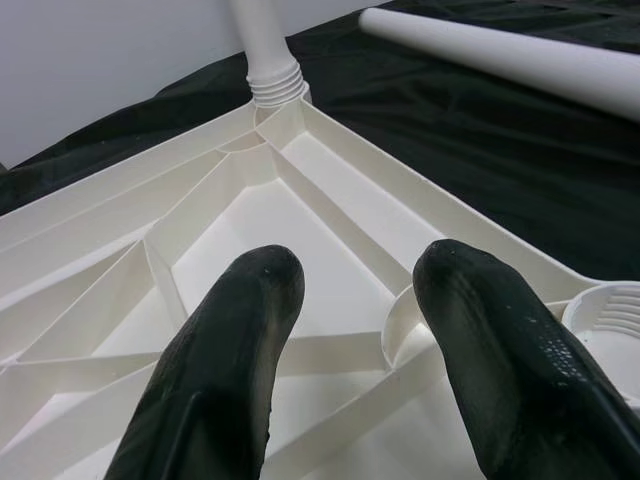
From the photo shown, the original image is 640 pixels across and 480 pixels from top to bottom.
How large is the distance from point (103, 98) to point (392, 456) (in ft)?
1.608

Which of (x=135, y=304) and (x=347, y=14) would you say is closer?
(x=135, y=304)

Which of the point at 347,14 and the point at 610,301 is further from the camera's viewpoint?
the point at 347,14

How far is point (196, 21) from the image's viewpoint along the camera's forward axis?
47.2cm

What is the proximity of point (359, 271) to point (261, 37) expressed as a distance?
0.715 feet

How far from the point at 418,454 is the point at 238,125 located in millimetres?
297

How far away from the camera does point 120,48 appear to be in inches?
17.86

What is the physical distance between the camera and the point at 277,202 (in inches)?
11.92

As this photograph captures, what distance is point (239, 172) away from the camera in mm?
321

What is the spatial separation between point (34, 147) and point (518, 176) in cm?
50.6

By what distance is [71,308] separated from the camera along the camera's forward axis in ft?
0.751

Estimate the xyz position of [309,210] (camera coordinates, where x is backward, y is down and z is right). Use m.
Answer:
(-0.288, -0.019, -0.009)

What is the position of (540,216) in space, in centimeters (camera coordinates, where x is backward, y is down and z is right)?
(-24.0, -1.2, 12.9)

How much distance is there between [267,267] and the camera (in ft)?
0.278

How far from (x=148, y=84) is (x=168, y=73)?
27mm

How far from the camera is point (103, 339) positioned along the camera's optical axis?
0.763 ft

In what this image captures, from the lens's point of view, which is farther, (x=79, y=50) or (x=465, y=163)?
(x=79, y=50)

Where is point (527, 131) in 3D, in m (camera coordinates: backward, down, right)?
(-0.305, -0.079, 0.154)

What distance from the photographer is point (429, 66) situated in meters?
0.408

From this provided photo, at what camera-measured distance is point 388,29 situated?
0.467 meters

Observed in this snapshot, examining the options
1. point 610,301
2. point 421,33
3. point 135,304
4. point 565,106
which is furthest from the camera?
point 421,33

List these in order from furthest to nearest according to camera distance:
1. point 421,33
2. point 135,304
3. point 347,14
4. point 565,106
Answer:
point 347,14, point 421,33, point 565,106, point 135,304

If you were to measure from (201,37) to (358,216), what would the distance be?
0.357 meters
